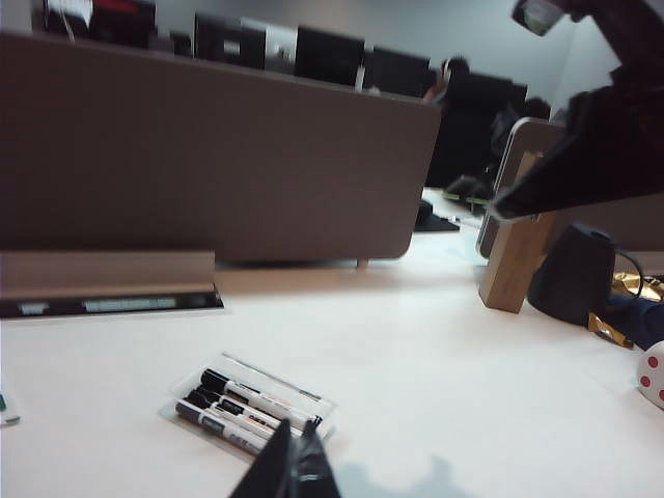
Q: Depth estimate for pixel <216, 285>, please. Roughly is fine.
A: Around 80 centimeters.
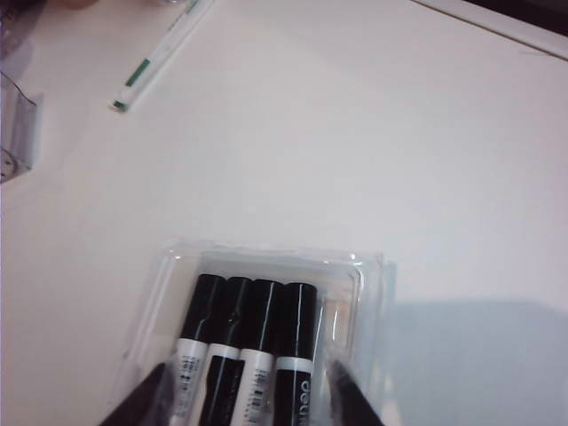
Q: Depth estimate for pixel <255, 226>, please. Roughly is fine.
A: Around 22 centimeters.
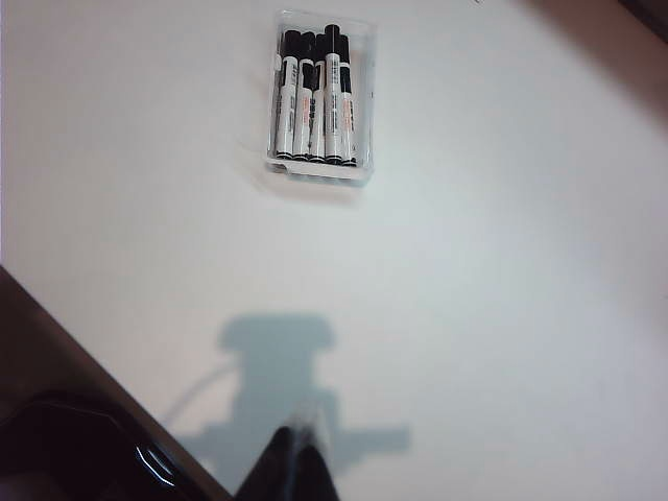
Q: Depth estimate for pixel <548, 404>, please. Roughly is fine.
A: Around 44 centimeters.
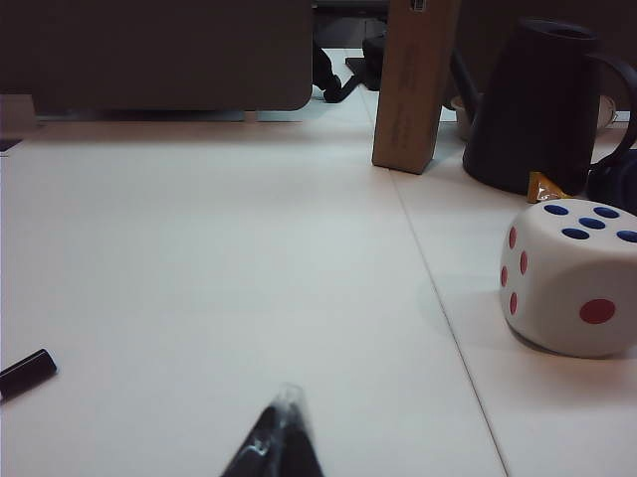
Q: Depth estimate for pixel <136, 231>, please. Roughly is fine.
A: Around 44 centimeters.
